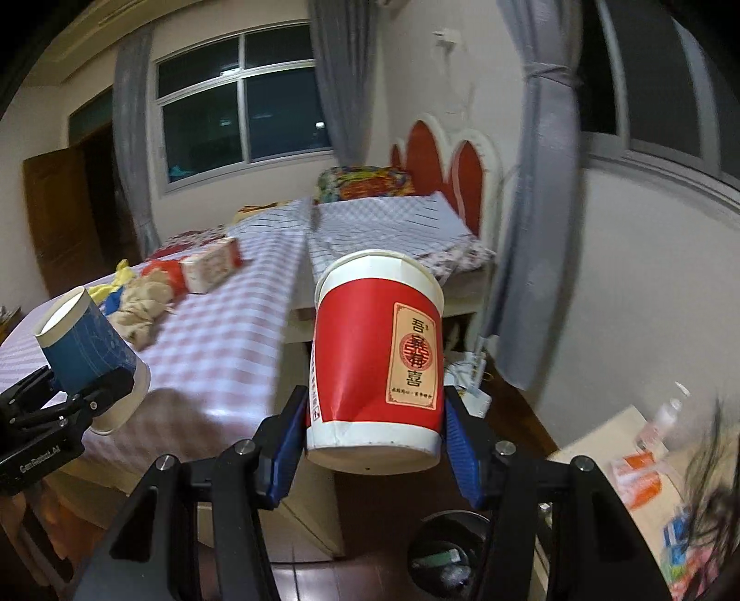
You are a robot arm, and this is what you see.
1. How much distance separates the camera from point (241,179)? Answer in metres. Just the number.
1.95
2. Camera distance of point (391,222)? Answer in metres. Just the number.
1.45
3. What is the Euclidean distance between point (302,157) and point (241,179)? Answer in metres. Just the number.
0.54
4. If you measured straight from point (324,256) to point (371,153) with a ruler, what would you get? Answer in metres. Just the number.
1.63
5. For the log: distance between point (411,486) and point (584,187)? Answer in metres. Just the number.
1.03
